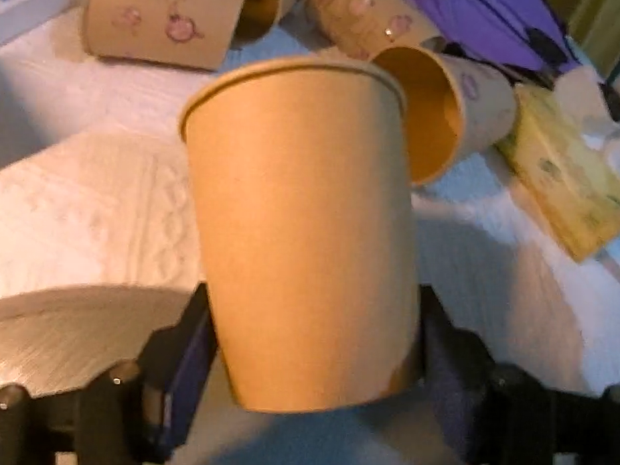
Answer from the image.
(1) open gripper how much for the plain brown cup?
Solution: roughly 2 inches
